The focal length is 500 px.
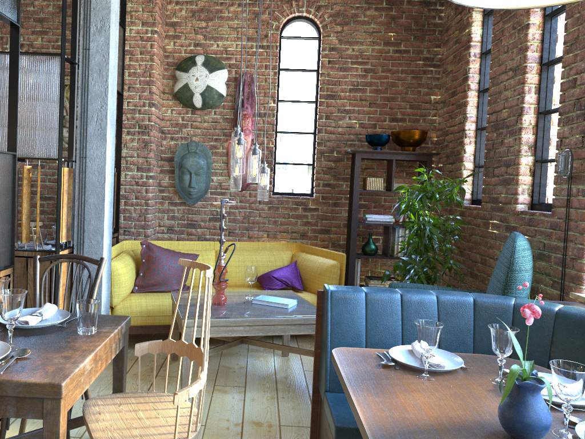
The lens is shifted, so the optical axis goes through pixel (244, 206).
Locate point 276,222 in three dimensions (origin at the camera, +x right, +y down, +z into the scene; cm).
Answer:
(31, 16, 496)

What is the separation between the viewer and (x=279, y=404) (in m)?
3.02

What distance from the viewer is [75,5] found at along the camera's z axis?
343cm

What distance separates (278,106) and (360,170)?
1.09 metres

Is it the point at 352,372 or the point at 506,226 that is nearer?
the point at 352,372

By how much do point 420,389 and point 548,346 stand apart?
93 centimetres

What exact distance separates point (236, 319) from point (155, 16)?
2.94 m

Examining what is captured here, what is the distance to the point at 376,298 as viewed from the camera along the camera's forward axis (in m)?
2.41

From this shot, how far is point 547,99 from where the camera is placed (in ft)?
10.6

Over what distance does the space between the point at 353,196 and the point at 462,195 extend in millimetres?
1238

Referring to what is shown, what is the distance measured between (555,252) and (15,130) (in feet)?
9.94

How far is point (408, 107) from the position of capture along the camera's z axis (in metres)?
4.88

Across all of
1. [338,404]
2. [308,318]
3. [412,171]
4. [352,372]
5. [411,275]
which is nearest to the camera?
[352,372]

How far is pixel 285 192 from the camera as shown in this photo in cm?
508

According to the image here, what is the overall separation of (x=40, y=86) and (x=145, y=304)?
5.76 ft

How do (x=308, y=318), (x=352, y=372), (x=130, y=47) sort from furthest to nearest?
(x=130, y=47)
(x=308, y=318)
(x=352, y=372)

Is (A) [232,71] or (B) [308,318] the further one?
(A) [232,71]

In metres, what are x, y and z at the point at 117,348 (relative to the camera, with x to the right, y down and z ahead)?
(-0.51, 0.56, 2.00)

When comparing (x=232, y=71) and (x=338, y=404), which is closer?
(x=338, y=404)

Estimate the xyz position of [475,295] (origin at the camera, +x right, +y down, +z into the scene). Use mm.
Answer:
(1117, 430, 2439)

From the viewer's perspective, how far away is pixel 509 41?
11.4ft

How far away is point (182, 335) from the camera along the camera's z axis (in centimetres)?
204

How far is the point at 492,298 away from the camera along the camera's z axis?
238 cm
